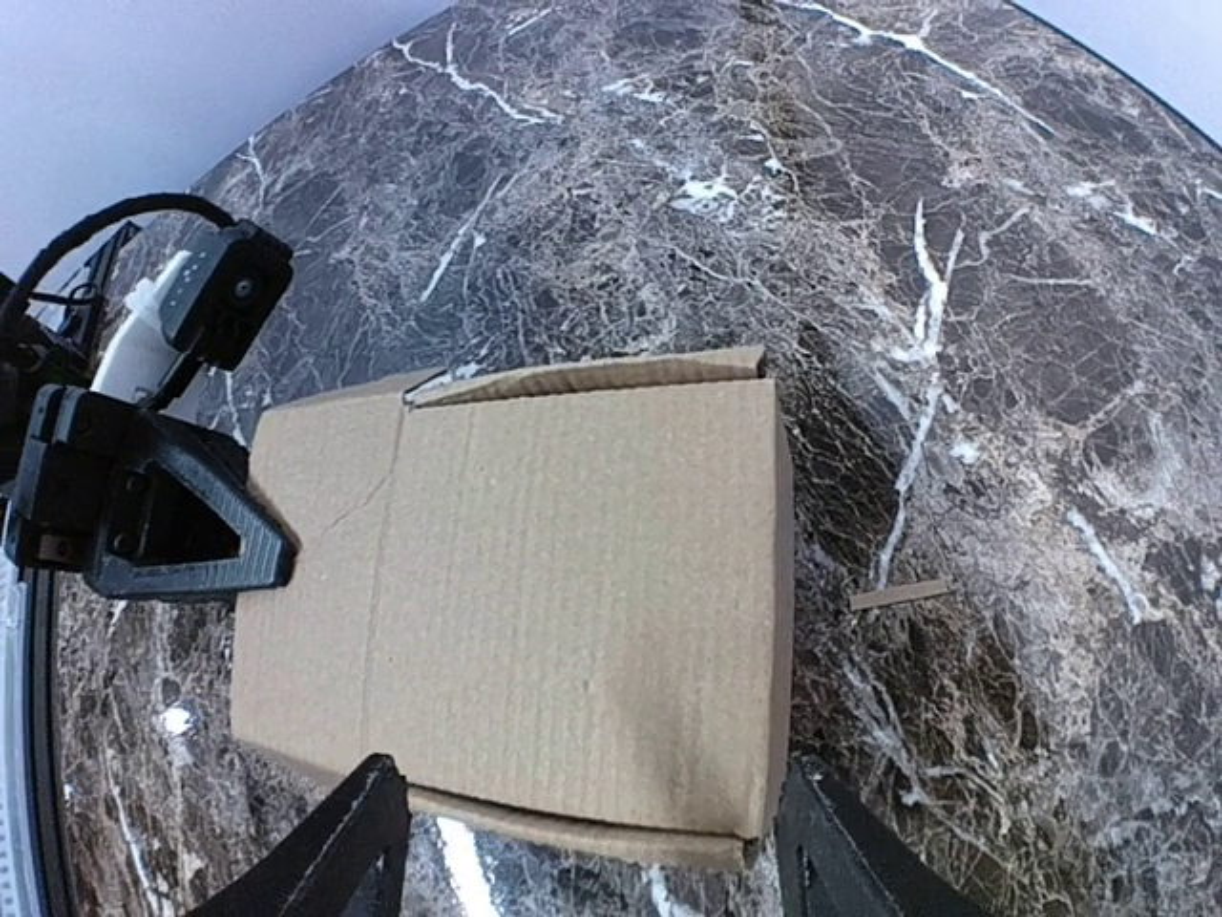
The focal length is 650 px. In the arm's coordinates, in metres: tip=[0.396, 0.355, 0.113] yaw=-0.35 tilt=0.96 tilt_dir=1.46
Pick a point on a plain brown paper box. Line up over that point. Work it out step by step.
Plain brown paper box: pixel (537, 602)
Going straight down, the gripper lands at: (649, 785)
Offset right in the picture ≈ -0.025 m
Offset up in the picture ≈ 0.042 m
Picture right, in the arm's axes = (cos(yaw), sin(yaw)) = (cos(-0.35), sin(-0.35)) = (0.939, -0.343)
Picture up, in the arm's axes = (-sin(yaw), cos(yaw)) = (0.343, 0.939)
Move = offset right × picture right + offset up × picture up = -0.025 × (0.939, -0.343) + 0.042 × (0.343, 0.939) = (-0.009, 0.048) m
Target = tip + move = (0.396, 0.355) + (-0.009, 0.048) = (0.387, 0.403) m
Length of the move = √((-0.009)² + 0.048²) = 0.049 m
Lined up to begin with (within 0.02 m)? 0.049 ≥ 0.02, so no
